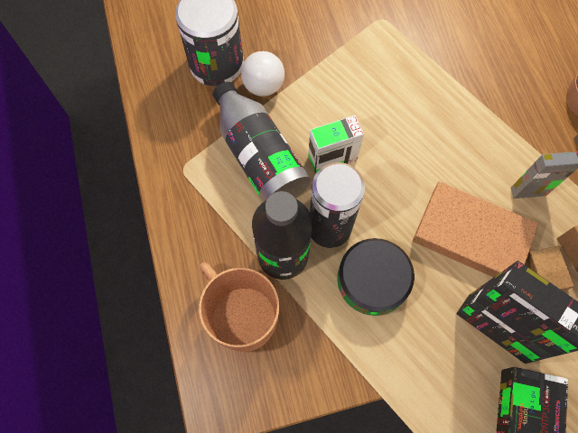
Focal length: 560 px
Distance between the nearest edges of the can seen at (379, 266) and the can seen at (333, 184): 1.3 centimetres
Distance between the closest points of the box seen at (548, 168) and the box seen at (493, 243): 2.9 centimetres
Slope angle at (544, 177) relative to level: 90 deg
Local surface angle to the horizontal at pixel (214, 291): 87 deg
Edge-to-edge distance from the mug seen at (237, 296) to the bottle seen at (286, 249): 1.7 centimetres
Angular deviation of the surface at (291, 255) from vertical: 1 deg
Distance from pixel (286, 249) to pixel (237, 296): 12.8 centimetres
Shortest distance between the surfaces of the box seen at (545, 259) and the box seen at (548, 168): 6.9 centimetres
